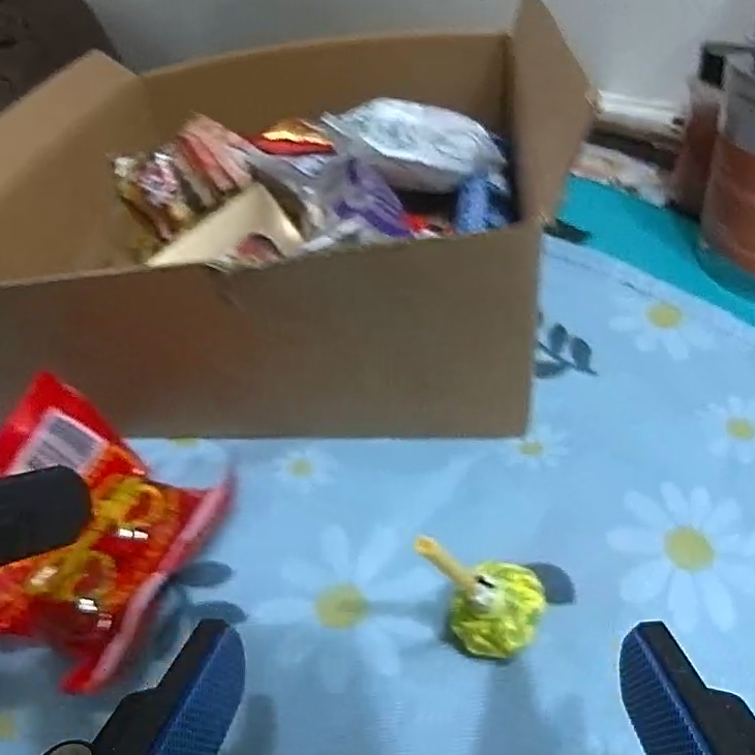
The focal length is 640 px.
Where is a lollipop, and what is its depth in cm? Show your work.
Position in the image: (500, 601)
Edges: (460, 643), (484, 563)
Size in pixels = √((484 − 460)² + (643 − 563)²) = 84 px
True size ≈ 2.2 cm
Distance = focal length × true size ÷ size in pixels = 640 × 2.2 ÷ 84 = 16.8 cm
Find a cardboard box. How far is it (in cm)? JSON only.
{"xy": [11, 237], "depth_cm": 22.3}
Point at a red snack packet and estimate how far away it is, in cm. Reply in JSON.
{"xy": [86, 601], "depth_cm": 15.2}
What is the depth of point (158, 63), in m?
0.788
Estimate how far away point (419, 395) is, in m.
0.202
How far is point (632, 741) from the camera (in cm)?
14.7
